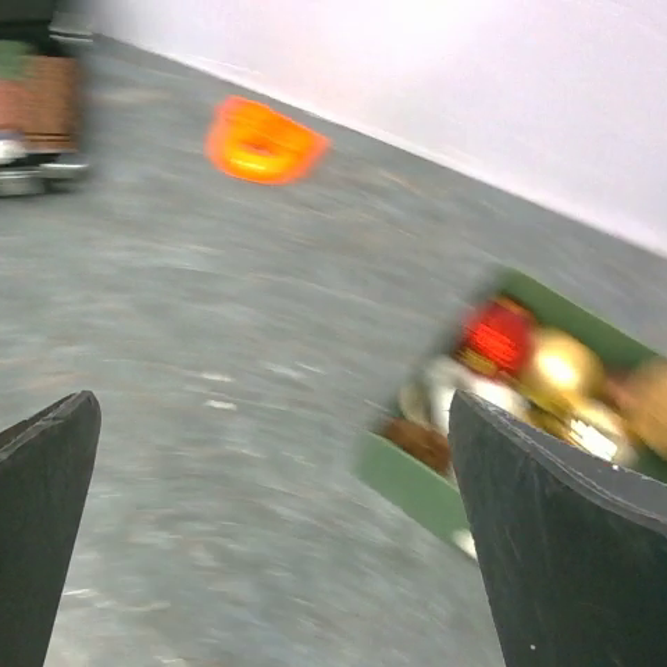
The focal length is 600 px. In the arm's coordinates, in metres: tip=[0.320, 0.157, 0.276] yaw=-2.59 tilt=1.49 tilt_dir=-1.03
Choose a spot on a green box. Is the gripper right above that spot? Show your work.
Green box: at (425, 493)
Going straight down, the gripper lands at: (246, 609)
Error right in the picture ~ 0.110 m
Error up in the picture ~ 0.061 m
Picture right, in the arm's axes = (cos(yaw), sin(yaw)) = (cos(-2.59), sin(-2.59)) = (-0.852, -0.524)
Picture up, in the arm's axes = (-sin(yaw), cos(yaw)) = (0.524, -0.852)
Move = error right * picture right + error up * picture up = 0.110 * (-0.852, -0.524) + 0.061 * (0.524, -0.852) = (-0.062, -0.110) m
Target = tip + move = (0.320, 0.157) + (-0.062, -0.110) = (0.258, 0.047) m
Length of the move = sqrt((-0.062)**2 + (-0.110)**2) = 0.126 m
Lined up (within 0.02 m)? 0.126 >= 0.02, so no
